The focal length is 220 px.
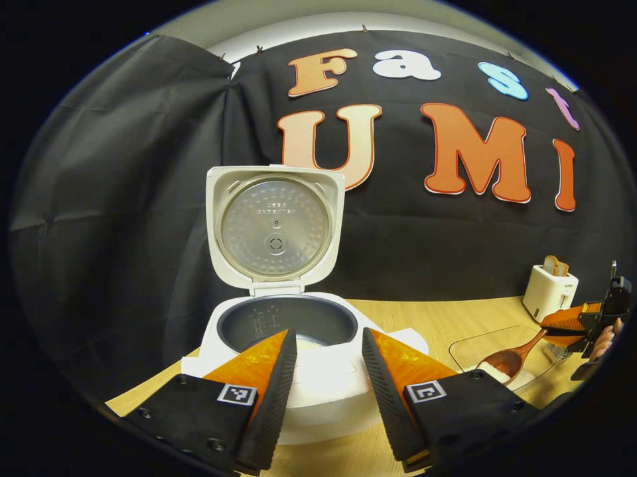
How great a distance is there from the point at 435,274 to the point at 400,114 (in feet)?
1.816

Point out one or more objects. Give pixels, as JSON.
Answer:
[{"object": "clear rice tray", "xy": [470, 344]}]

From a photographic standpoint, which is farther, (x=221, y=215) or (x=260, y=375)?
(x=221, y=215)

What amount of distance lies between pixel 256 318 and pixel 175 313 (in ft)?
1.376

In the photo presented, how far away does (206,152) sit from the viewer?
671 millimetres

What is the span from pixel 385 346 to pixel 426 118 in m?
0.629

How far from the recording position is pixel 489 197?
1.444ft

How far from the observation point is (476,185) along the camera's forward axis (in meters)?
0.444

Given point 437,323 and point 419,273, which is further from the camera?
point 419,273

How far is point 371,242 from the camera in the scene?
0.600m

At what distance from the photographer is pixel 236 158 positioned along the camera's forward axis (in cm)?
73.0

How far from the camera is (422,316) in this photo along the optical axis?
54.5 centimetres

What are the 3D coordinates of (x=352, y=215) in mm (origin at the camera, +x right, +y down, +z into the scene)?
(97, -74, 591)

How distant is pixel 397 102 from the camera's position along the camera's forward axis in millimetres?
471

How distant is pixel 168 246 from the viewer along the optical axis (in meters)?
0.560

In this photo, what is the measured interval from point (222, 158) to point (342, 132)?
0.483 m

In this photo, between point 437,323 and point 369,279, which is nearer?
point 437,323

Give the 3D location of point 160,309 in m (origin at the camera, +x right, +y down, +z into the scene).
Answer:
(-0.507, 0.255, 0.506)
